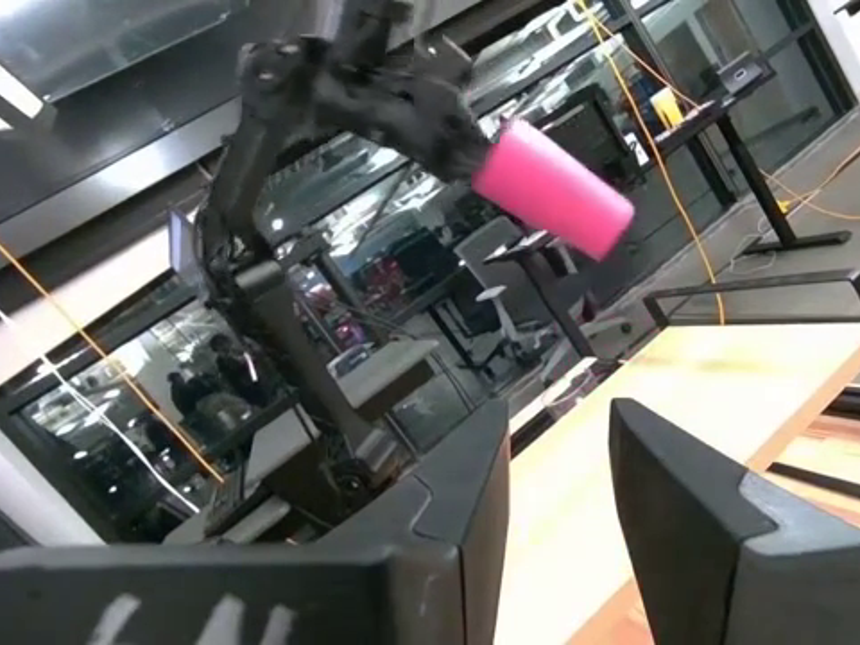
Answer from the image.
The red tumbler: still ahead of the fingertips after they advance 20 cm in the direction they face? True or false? true
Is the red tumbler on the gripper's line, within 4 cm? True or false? true
